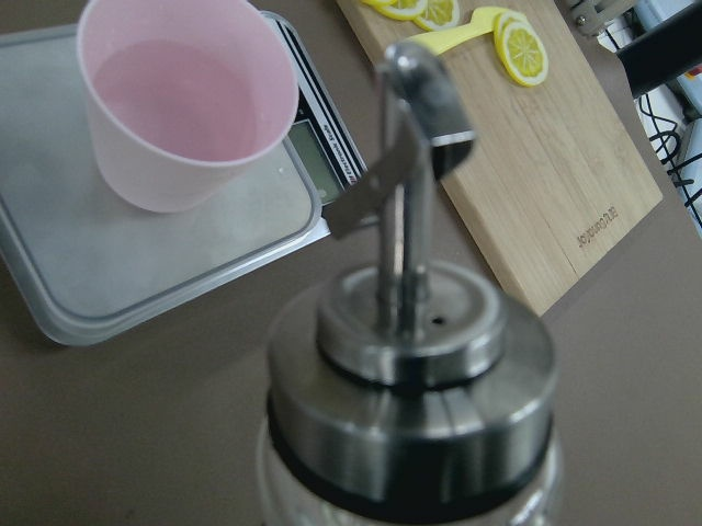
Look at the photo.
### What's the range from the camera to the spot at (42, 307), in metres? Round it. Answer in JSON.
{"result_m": 0.22}

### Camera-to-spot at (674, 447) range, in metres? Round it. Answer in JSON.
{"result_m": 0.45}

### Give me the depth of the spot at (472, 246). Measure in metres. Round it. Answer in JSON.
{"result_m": 0.39}

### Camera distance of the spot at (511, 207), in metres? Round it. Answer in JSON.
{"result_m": 0.39}

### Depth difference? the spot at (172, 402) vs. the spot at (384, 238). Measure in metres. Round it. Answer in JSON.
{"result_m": 0.11}

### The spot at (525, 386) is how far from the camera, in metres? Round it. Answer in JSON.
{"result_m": 0.17}

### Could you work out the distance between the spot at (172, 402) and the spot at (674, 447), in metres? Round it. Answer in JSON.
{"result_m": 0.43}

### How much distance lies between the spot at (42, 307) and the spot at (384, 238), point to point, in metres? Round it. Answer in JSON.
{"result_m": 0.16}

